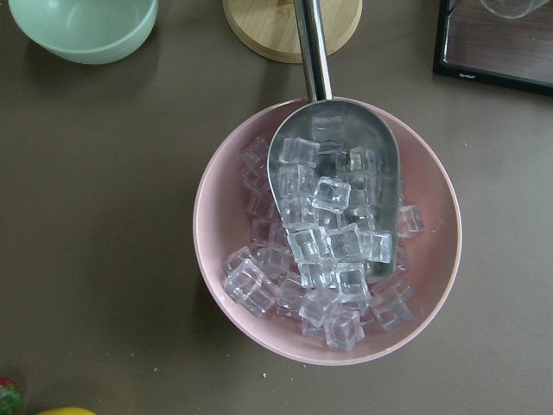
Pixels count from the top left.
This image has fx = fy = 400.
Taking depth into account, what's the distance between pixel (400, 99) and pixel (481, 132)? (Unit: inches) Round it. 4
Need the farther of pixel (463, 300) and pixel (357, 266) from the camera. pixel (463, 300)
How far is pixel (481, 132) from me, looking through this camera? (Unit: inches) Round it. 17
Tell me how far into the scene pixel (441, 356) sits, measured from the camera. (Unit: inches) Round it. 15
